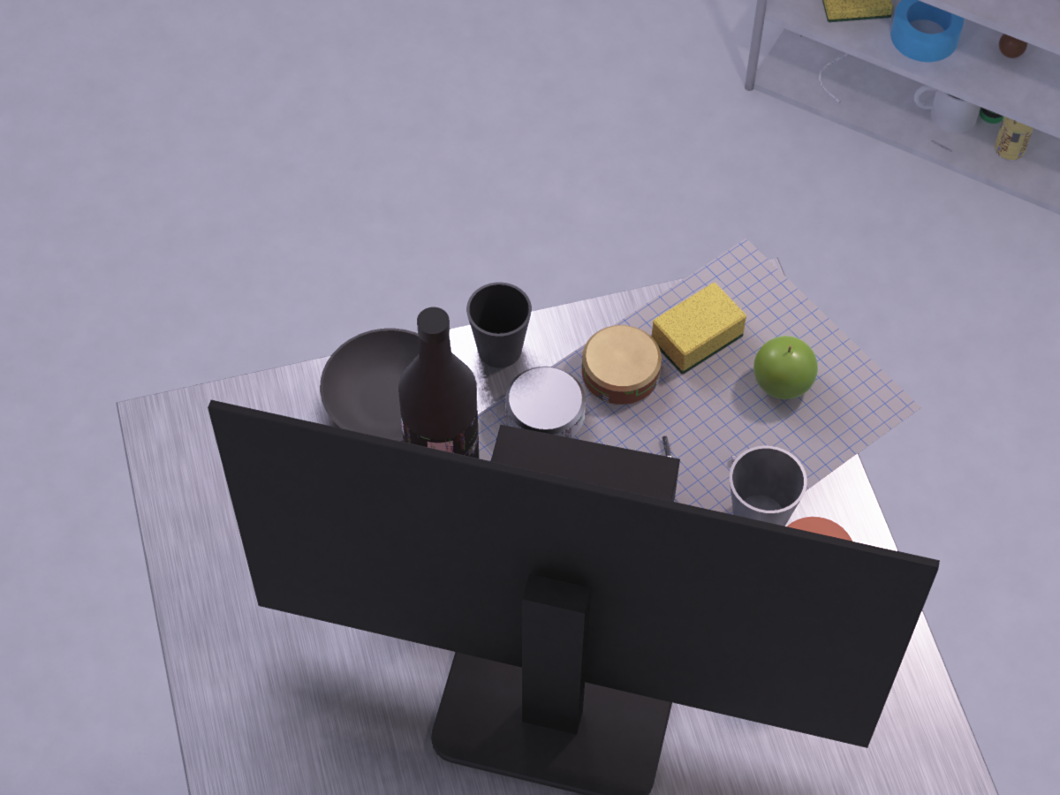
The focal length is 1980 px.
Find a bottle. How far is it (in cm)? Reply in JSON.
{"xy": [439, 392], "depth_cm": 187.9}
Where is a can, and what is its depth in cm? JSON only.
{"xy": [621, 364], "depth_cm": 211.2}
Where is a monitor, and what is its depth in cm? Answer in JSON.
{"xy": [567, 599], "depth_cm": 169.5}
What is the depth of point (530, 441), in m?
2.011
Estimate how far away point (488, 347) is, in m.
2.110
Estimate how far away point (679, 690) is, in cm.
183.6
